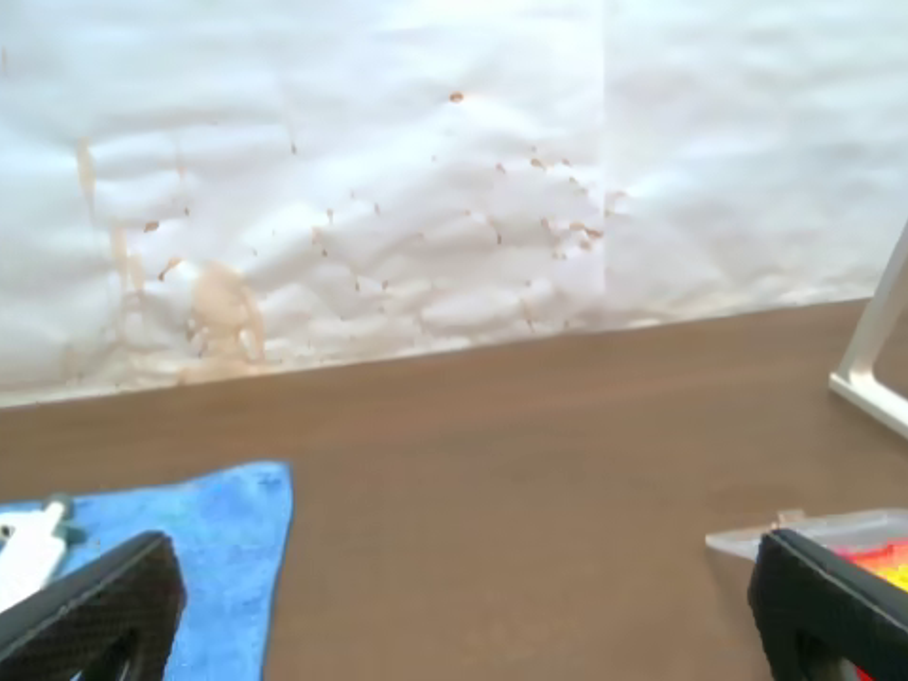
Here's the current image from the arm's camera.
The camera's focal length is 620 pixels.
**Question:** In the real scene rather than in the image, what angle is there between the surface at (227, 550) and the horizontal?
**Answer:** Roughly 1°.

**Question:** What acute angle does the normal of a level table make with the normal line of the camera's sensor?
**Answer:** Roughly 66°.

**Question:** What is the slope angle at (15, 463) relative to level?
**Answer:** Roughly 0°.

